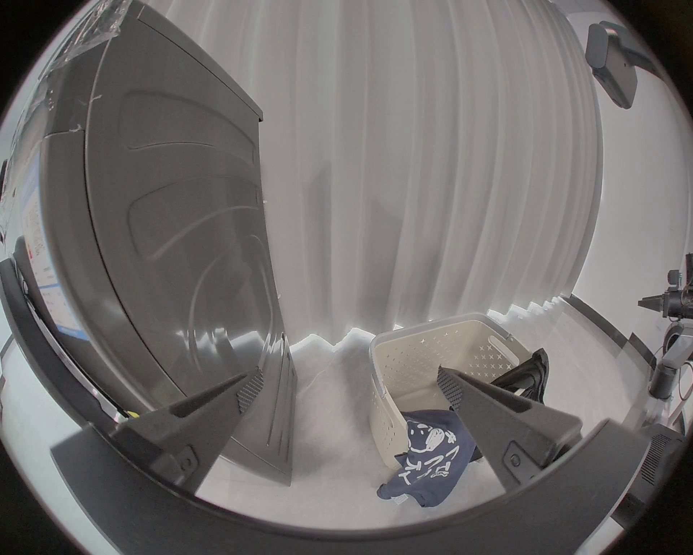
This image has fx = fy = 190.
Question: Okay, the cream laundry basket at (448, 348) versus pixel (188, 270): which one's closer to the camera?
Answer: It looks like pixel (188, 270) is nearer.

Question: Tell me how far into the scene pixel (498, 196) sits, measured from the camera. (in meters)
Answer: Pixel (498, 196) sits about 0.622 m away.

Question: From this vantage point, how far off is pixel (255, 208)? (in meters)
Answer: The camera is 0.332 m from pixel (255, 208).

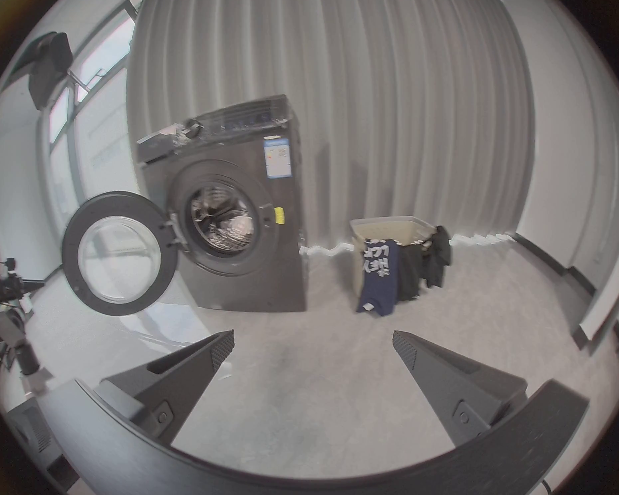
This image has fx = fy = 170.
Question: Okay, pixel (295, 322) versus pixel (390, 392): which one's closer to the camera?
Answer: It looks like pixel (390, 392) is nearer.

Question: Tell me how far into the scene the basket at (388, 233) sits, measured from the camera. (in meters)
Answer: The basket at (388, 233) sits about 0.873 m away.

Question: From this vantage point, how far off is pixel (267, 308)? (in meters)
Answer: The camera is 0.773 m from pixel (267, 308).

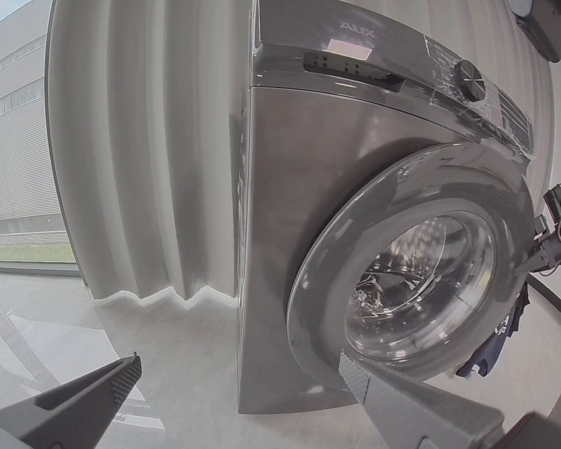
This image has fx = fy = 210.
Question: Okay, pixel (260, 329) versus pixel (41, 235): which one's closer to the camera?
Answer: It looks like pixel (260, 329) is nearer.

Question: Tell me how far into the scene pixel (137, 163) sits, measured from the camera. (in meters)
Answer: Pixel (137, 163) sits about 0.640 m away.

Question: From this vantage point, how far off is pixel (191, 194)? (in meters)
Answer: The camera is 0.728 m from pixel (191, 194).

